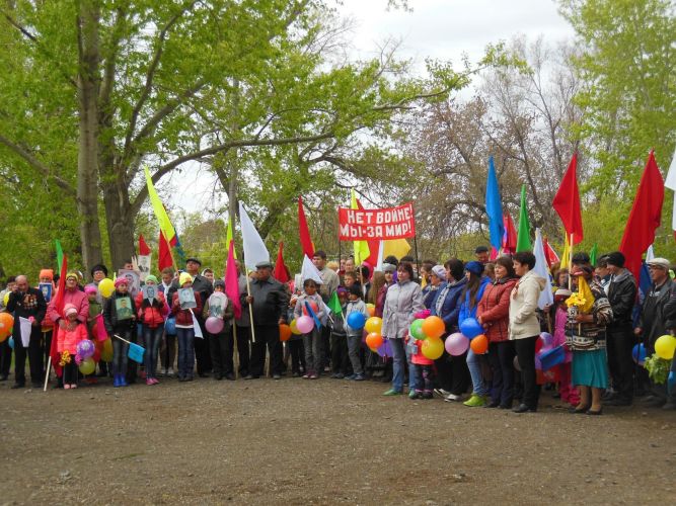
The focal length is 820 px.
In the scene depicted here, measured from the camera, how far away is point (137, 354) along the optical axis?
12.8 metres

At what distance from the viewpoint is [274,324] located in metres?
13.3

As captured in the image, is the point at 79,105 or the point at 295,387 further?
the point at 79,105

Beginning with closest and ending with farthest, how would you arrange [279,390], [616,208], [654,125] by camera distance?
1. [279,390]
2. [654,125]
3. [616,208]

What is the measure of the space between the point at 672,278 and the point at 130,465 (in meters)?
7.03

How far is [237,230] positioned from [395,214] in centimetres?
1625

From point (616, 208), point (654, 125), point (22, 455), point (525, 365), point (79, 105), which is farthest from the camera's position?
point (616, 208)

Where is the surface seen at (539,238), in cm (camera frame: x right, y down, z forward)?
(270, -20, 1092)

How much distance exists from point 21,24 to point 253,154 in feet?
18.7

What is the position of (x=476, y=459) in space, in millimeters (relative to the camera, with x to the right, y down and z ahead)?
(1187, 1771, 6980)

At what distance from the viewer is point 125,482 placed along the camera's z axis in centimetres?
655

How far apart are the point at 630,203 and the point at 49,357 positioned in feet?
67.8

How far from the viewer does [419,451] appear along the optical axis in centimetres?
735

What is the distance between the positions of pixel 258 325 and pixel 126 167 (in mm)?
6230

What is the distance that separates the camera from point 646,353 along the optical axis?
33.1 ft

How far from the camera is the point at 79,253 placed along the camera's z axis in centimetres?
2517

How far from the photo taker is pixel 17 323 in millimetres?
13125

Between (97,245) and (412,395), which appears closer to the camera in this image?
(412,395)

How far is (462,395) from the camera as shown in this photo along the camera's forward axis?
35.7 ft

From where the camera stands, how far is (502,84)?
115ft

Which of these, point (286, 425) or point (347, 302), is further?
point (347, 302)

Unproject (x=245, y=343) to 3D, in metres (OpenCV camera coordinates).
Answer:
(-1.55, 1.53, 13.77)

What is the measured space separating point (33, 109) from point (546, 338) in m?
12.2
